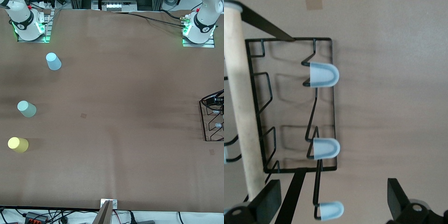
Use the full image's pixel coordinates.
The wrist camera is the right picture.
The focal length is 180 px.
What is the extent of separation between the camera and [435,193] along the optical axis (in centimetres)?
35.7

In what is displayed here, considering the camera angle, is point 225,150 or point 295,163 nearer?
point 225,150

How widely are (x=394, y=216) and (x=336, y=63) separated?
0.23m

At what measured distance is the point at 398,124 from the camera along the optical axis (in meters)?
0.32

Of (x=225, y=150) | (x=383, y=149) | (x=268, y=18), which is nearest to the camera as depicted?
(x=225, y=150)

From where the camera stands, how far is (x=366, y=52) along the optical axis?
28.8 centimetres

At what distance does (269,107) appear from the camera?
0.31 meters

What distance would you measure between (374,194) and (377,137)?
122 millimetres

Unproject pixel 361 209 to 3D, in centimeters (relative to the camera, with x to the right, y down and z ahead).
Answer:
(5.2, 20.1, 36.5)

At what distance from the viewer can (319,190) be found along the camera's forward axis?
1.156 feet

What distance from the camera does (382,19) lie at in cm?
27.6

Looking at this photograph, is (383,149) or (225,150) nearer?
(225,150)

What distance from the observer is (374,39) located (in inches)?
11.13

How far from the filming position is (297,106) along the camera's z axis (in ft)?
1.02

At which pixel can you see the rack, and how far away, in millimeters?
(331, 211), 182 millimeters

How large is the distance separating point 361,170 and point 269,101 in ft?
0.68

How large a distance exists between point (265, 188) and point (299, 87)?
19.2cm

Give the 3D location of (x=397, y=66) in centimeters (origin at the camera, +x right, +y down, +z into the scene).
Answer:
(10.2, -7.4, 29.4)
